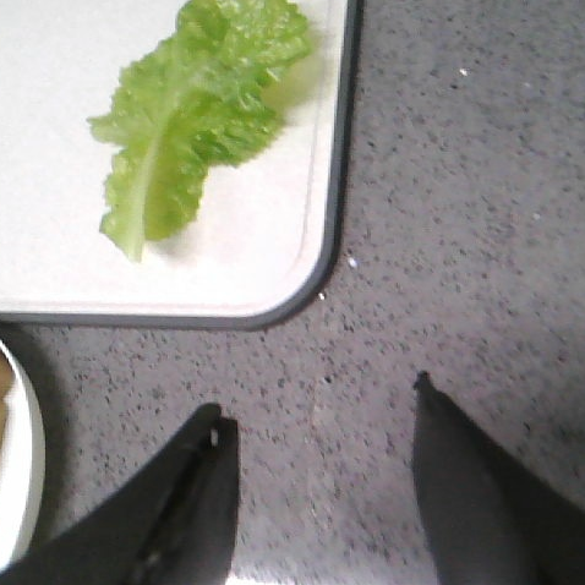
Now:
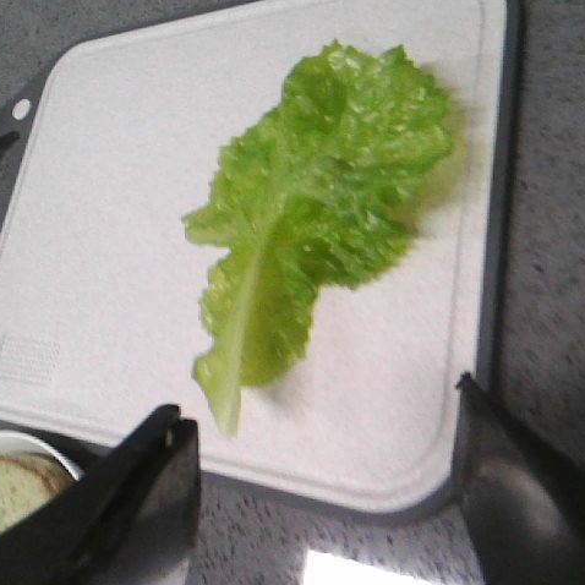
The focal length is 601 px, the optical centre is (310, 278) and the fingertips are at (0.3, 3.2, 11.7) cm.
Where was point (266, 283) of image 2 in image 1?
[163, 163]
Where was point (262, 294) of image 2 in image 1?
[160, 171]
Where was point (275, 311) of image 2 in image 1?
[171, 185]
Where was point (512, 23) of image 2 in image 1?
out of view
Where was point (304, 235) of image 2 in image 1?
[195, 128]
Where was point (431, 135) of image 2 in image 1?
[294, 43]
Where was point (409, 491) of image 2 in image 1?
[277, 296]
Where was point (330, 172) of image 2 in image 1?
[217, 69]
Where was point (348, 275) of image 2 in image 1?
[231, 156]
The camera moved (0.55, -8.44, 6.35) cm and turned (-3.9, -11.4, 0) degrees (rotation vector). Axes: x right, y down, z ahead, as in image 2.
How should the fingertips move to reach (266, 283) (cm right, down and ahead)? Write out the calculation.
Match in image 1: (163, 163)
Lens distortion: small
Corrected for the turn = (163, 163) rotated by (3.9, 11.4, 0) degrees = (284, 124)
Shift in y = 124 − 283 = -159 px
Pixels from centre = 124 − 278 = -154 px
Depth = (focal length × move down − pixels from centre × move ahead) / shift = (601 × (-8.44) − (-154) × 6.35) / (-159) = (-5072.44 − (-977.9)) / (-159) = -4094.54 / (-159) = 25.8 cm
Right of the camera = (x − centre x) × depth / focal length = (266 − 310) × 25.8 / 601 = -1.9 cm
Down from the camera = (y − centre y) × depth / focal length = (283 − 278) × 25.8 / 601 = 0.2 cm
From the fingertips = (right, down, depth) − fingertips = (-1.9, 0.2, 25.8) − (0.3, 3.2, 11.7) = (-2.2, -3.0, 14.1) cm
Would the fingertips close on that exact spot? no
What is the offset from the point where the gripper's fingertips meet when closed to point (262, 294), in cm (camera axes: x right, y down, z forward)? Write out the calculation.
Match in image 1: (160, 171)
Lens distortion: small
Corrected for the turn = (160, 171) rotated by (3.9, 11.4, 0) degrees = (281, 132)
Shift in y = 132 − 294 = -162 px
Pixels from centre = 132 − 278 = -146 px
Depth = (focal length × move down − pixels from centre × move ahead) / shift = (601 × (-8.44) − (-146) × 6.35) / (-162) = (-5072.44 − (-927.1)) / (-162) = -4145.34 / (-162) = 25.6 cm
Right of the camera = (x − centre x) × depth / focal length = (262 − 310) × 25.6 / 601 = -2.0 cm
Down from the camera = (y − centre y) × depth / focal length = (294 − 278) × 25.6 / 601 = 0.7 cm
From the fingertips = (right, down, depth) − fingertips = (-2.0, 0.7, 25.6) − (0.3, 3.2, 11.7) = (-2.3, -2.5, 13.9) cm
Would the fingertips close on that exact spot? no
